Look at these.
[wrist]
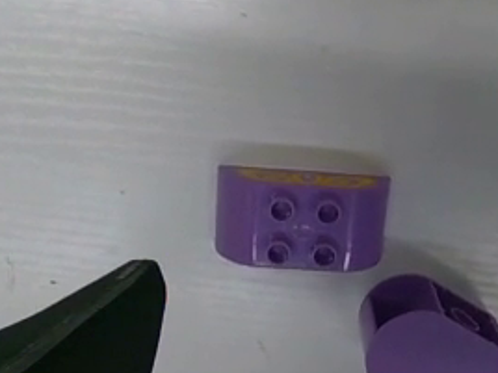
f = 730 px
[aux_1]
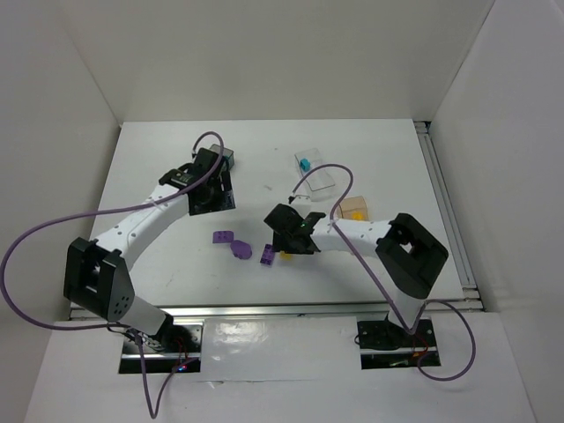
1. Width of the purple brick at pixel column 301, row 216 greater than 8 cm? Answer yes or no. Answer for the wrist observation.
No
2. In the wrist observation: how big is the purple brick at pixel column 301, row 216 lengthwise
Approx. 6.0 cm
